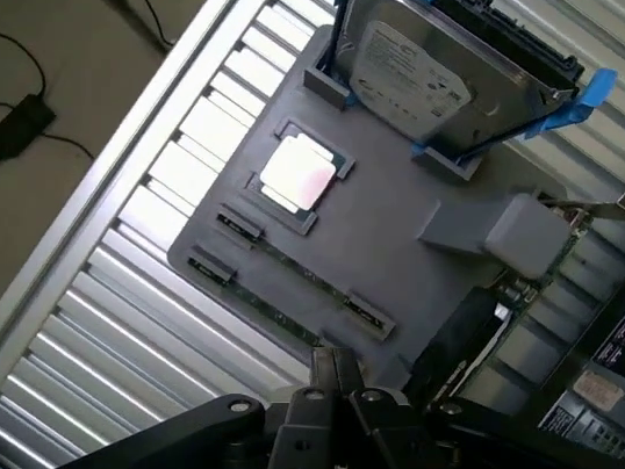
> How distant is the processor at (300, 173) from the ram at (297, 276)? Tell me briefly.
About 74 mm, straight-line.
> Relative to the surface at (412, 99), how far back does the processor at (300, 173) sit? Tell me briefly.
It's 55 mm farther away.
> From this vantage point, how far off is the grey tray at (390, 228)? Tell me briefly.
330 mm, roughly.
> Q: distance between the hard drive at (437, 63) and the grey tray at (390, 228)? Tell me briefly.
Just about 143 mm.
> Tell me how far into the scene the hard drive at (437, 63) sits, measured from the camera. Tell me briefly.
206 mm from the camera.
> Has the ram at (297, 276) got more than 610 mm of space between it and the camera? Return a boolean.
False
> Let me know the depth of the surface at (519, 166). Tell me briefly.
Close to 332 mm.
